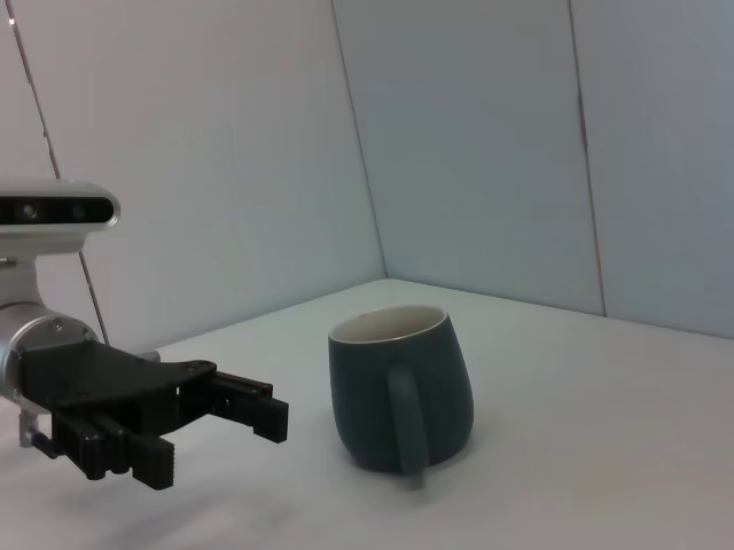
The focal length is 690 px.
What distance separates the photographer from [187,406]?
0.381m

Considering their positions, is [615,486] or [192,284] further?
[192,284]

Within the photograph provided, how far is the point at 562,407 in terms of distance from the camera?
18.98 inches

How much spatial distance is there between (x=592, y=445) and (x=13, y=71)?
681 millimetres

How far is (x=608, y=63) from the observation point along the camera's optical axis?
56.4 centimetres

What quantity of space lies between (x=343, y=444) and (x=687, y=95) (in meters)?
0.353

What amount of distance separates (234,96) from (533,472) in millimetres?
616

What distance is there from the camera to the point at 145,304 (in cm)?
82.5

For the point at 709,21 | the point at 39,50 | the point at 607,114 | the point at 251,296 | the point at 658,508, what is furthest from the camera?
the point at 251,296

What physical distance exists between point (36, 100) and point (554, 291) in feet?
1.908

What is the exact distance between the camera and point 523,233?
707 mm

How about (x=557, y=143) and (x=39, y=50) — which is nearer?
(x=557, y=143)

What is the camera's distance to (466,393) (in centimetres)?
44.8

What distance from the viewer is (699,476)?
1.231 feet

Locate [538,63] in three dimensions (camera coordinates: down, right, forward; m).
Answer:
(-0.191, 0.146, 0.625)

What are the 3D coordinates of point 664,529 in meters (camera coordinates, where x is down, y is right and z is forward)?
(0.122, 0.139, 0.337)

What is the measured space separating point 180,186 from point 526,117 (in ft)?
1.365

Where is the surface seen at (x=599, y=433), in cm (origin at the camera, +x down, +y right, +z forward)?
(9.8, 14.0, 43.7)

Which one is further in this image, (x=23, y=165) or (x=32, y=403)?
(x=23, y=165)

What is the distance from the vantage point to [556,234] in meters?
0.668

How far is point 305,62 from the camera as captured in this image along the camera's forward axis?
2.921 feet

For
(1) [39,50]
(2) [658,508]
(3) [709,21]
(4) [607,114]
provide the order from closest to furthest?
(2) [658,508]
(3) [709,21]
(4) [607,114]
(1) [39,50]

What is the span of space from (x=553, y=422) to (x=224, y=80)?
1.930ft
